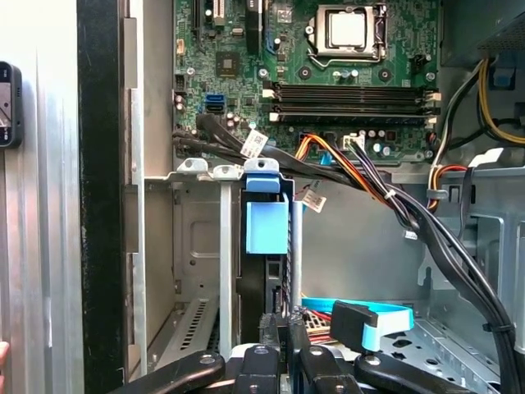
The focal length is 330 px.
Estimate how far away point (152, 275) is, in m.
0.238
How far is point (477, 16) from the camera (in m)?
0.262
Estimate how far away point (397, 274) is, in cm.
33.1
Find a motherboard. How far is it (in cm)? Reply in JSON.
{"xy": [343, 71], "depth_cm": 29.7}
